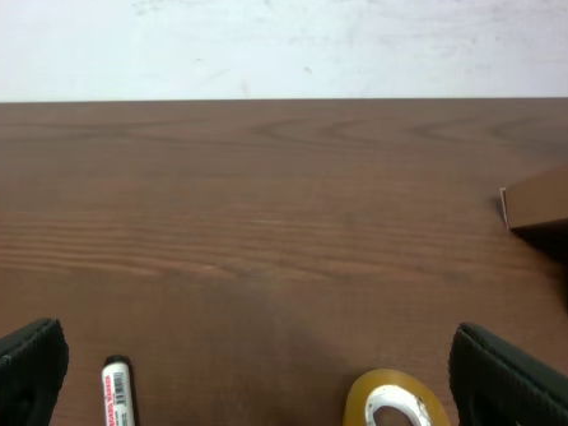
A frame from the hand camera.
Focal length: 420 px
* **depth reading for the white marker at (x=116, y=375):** 25.0 centimetres
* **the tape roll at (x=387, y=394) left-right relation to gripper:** right
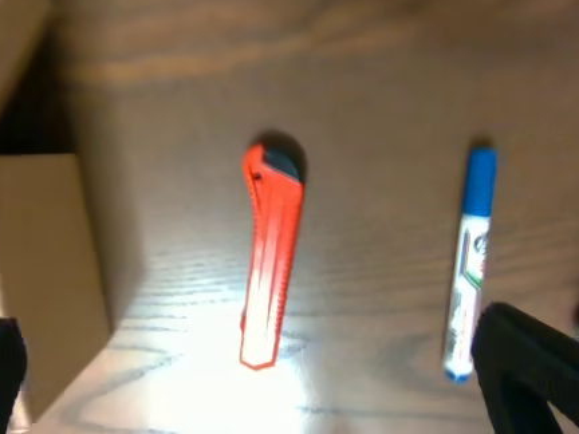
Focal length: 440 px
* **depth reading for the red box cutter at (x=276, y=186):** 25.7 centimetres
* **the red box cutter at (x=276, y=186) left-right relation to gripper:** right
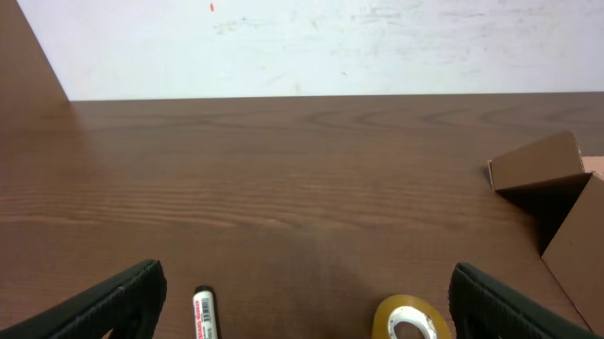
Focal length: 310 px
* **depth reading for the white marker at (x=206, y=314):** 24.0 centimetres
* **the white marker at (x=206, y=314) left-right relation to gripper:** left
